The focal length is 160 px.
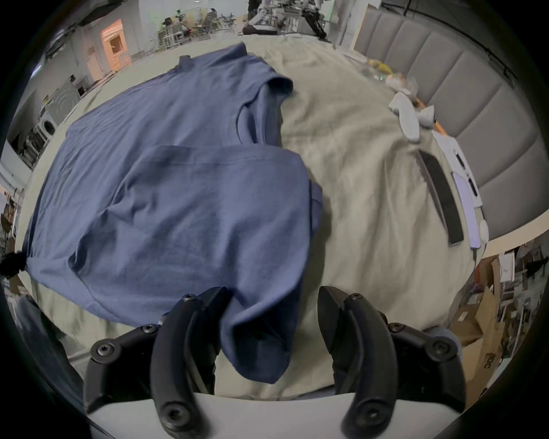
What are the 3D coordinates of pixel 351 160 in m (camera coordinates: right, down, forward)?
(0.084, -0.065, 0.158)

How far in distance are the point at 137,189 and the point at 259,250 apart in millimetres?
120

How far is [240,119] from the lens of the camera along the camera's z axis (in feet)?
0.520

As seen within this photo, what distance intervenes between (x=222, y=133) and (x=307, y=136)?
9.0 centimetres

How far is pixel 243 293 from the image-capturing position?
3.50 inches

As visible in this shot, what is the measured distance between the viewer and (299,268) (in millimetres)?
89

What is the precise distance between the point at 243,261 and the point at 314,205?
58mm

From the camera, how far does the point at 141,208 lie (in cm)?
10.6

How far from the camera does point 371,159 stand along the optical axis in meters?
0.163

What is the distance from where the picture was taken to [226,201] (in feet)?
0.361

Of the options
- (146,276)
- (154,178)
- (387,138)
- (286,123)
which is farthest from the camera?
(387,138)

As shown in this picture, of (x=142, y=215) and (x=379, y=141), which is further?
(x=379, y=141)

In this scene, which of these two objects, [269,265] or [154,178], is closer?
[269,265]

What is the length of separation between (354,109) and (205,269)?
0.293 meters

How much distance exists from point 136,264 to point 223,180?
3.74 inches

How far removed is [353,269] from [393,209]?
0.084m

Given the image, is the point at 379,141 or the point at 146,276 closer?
the point at 146,276

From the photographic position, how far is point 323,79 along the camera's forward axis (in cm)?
22.9

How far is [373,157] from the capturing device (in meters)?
0.165

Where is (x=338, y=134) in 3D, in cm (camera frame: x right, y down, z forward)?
(7.8, -10.4, 17.1)

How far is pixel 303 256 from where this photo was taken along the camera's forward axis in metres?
0.092

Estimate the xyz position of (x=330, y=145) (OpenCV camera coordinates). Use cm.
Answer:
(6.2, -8.2, 16.2)

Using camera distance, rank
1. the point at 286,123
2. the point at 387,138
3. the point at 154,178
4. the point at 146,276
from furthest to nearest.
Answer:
the point at 387,138 > the point at 286,123 > the point at 154,178 > the point at 146,276
